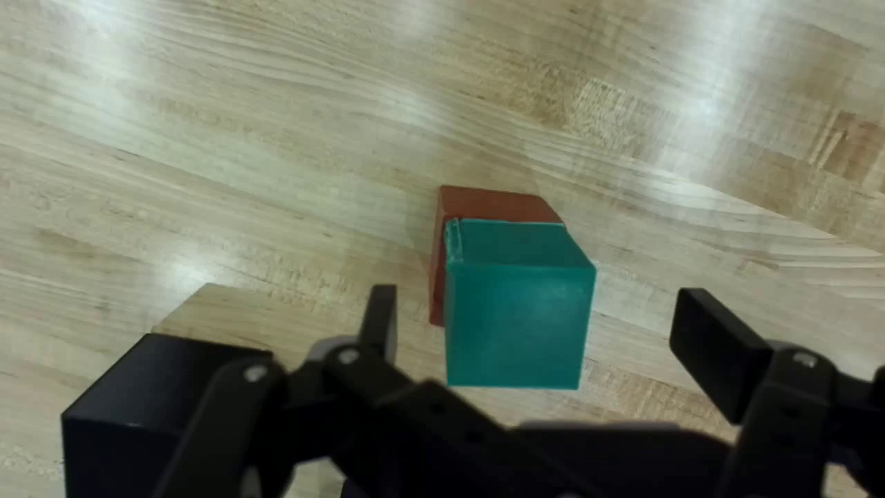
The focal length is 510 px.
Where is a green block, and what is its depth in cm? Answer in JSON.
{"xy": [518, 326], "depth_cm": 15.7}
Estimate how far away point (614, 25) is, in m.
0.220
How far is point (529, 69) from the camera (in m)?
0.225
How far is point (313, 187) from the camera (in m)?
0.242
